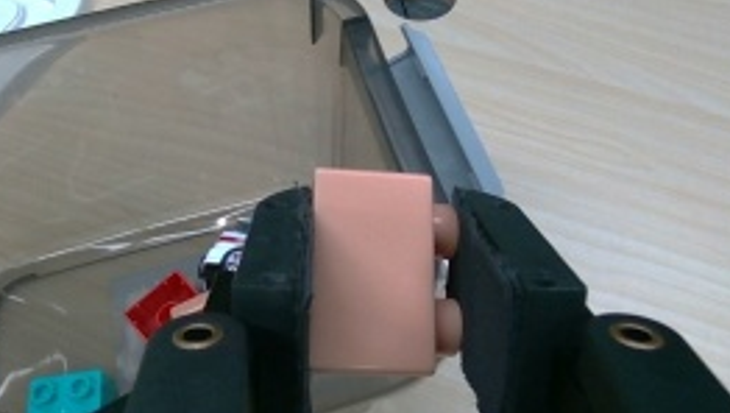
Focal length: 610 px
Which of the two, the spot at x=645, y=93 or the pale pink brick near x=374, y=272, is further from the camera?
=> The spot at x=645, y=93, it's more distant.
I want to know how far the pale pink brick near x=374, y=272 is from the spot at x=541, y=411. [m] Round it.
=> Roughly 0.03 m in a straight line.
Which is nearest the camera out of the spot at x=271, y=221 and the spot at x=179, y=336?
=> That would be the spot at x=179, y=336.
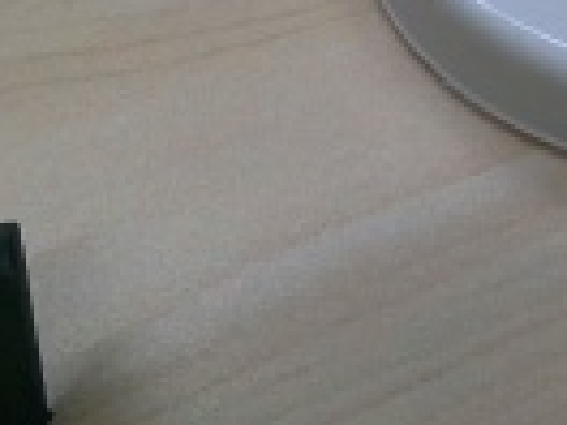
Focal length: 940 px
Which of the two, the spot at x=281, y=23 or the spot at x=307, y=375, is further from the camera?
=> The spot at x=281, y=23, it's more distant.
I want to know how far the spot at x=100, y=96 is from the spot at x=264, y=302. [m] Round it.
=> Roughly 0.03 m in a straight line.
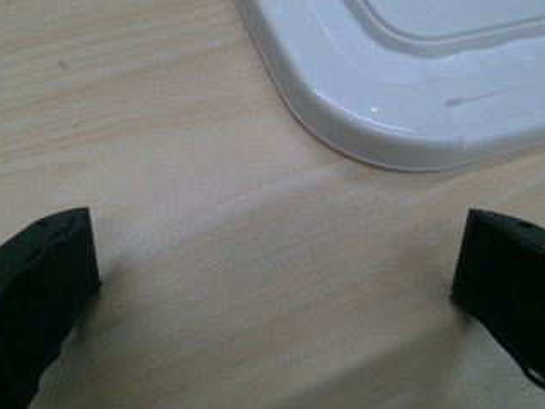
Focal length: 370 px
Which of the two, the white plastic lid near x=428, y=94 or the spot at x=193, y=24, is further from the camera?
=> The spot at x=193, y=24, it's more distant.
I want to know how far the white plastic lid near x=428, y=94 is from the spot at x=193, y=24. [m] Round it.
=> Roughly 0.09 m in a straight line.
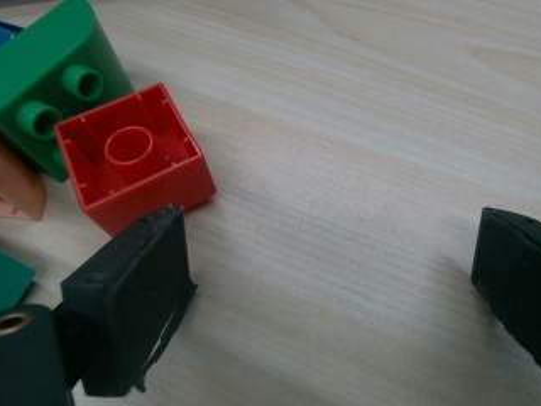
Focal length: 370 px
Which of the two, the spot at x=362, y=349 or the spot at x=63, y=26, is further from the camera?
=> The spot at x=63, y=26, it's more distant.
I want to know how far the green brick near x=43, y=80 is from the red brick near x=134, y=166. [m] Round it.
=> Roughly 0.04 m in a straight line.
